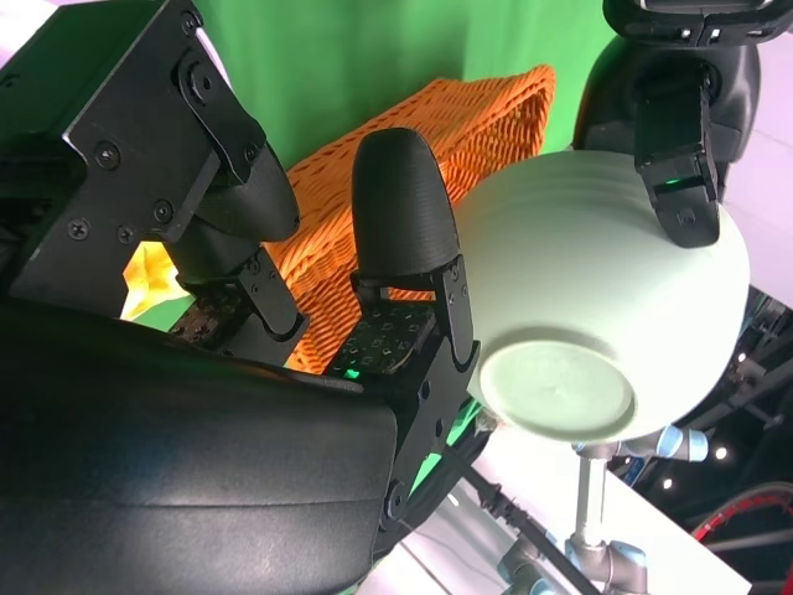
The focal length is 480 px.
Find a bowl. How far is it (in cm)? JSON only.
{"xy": [595, 310], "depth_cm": 25.3}
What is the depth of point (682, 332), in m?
0.254
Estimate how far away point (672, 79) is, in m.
0.238
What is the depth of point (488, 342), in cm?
28.1
